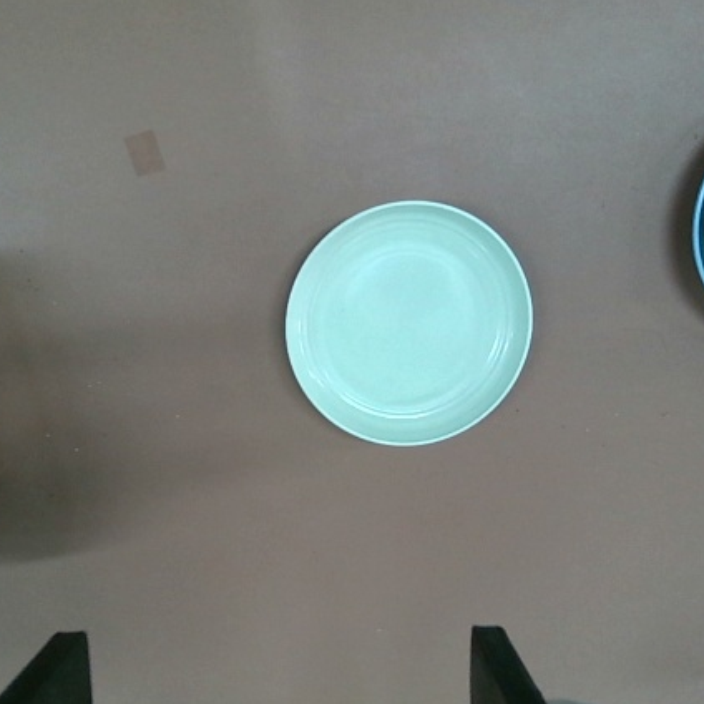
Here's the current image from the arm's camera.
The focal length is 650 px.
Input: how wide would u say the mint-green plate at x=410, y=301 is
Output: about 20.0 cm
